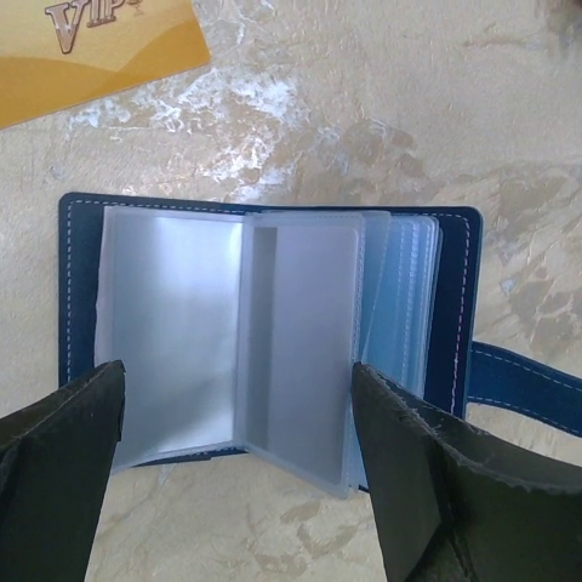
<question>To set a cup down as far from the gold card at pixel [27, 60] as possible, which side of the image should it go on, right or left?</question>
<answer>right</answer>
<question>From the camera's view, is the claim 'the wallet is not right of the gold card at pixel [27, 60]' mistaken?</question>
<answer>yes</answer>
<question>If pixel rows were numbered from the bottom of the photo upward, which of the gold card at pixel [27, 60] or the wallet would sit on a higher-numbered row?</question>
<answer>the gold card</answer>
